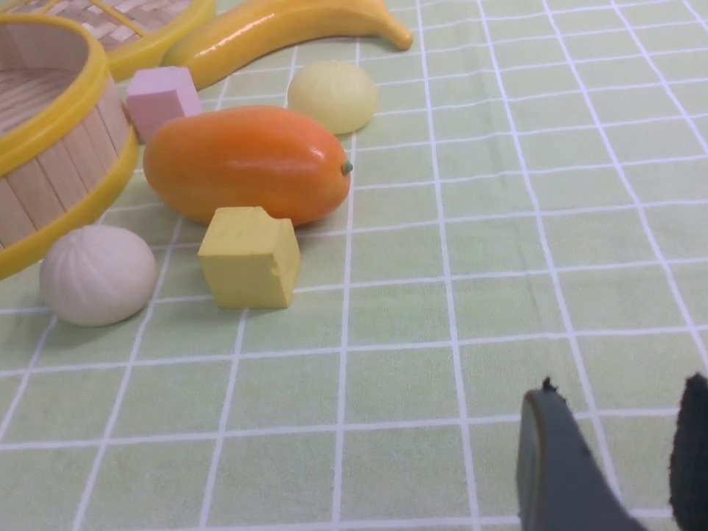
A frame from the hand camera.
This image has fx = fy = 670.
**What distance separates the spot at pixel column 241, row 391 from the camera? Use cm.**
28.0

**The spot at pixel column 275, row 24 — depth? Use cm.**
49.6

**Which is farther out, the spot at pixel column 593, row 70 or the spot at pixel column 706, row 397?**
spot at pixel column 593, row 70

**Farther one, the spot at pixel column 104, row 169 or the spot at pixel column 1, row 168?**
spot at pixel column 104, row 169

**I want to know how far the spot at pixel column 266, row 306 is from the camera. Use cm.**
31.2

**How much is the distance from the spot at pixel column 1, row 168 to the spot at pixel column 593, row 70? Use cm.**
34.5

